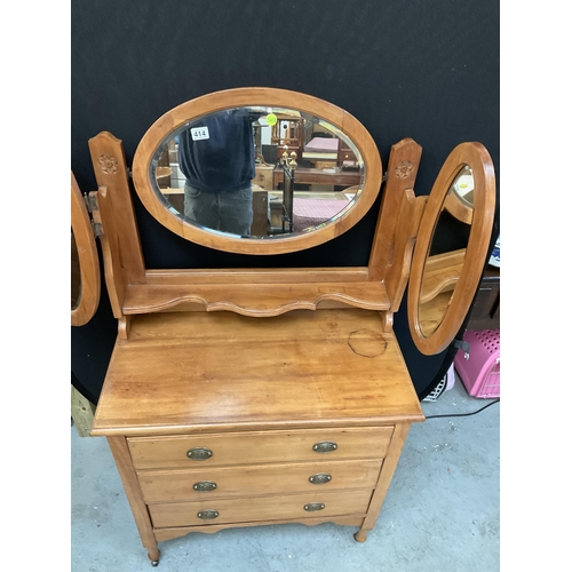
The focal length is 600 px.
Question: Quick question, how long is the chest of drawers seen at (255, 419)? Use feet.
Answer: 3.1 ft

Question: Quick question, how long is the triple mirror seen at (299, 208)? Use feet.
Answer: 3.8 ft

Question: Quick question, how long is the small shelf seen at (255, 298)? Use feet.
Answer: 2.6 ft

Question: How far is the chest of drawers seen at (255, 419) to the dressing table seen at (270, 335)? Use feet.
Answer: 1.0 ft

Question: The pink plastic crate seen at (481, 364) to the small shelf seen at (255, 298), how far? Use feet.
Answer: 3.9 ft

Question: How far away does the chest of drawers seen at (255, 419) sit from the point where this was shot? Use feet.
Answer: 5.3 ft

